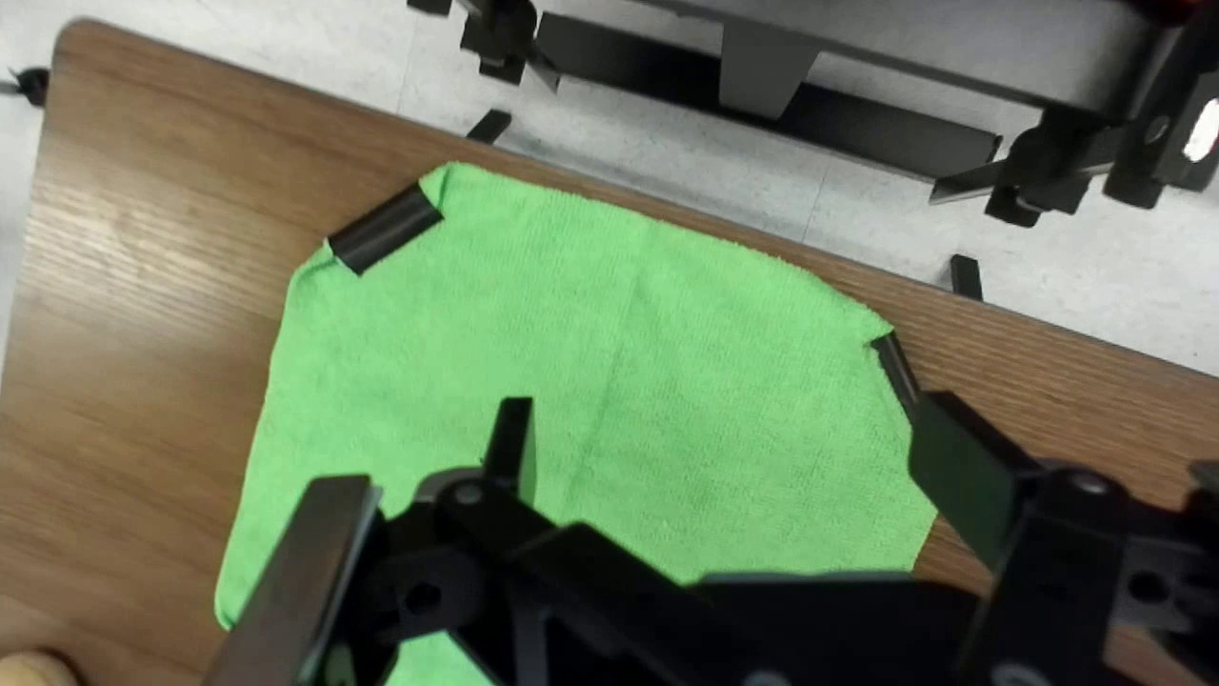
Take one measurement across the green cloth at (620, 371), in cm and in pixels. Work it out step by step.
Real size ≈ 27.2 cm
Edges: (265, 401), (873, 350)
Size in the image = √((873 - 265)² + (401 - 350)²) = 610 px
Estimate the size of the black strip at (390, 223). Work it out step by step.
Real size ≈ 4.8 cm
Edges: (339, 259), (427, 199)
Size in the image = √((427 - 339)² + (259 - 199)²) = 107 px
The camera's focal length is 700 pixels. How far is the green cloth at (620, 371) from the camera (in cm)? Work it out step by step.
Depth = focal length × real size / size in the image = 700 × 27.2 / 610 = 31.2 cm
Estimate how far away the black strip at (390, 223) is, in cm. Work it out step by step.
Depth = focal length × real size / size in the image = 700 × 4.8 / 107 = 31.4 cm
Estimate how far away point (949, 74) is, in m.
0.269
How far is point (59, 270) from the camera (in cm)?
33.5
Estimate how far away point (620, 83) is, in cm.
94.2
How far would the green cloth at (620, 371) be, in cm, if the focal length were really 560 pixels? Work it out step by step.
Depth = focal length × real size / size in the image = 560 × 27.2 / 610 = 25.0 cm
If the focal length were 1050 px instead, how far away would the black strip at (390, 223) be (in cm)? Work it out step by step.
Depth = focal length × real size / size in the image = 1050 × 4.8 / 107 = 47.1 cm
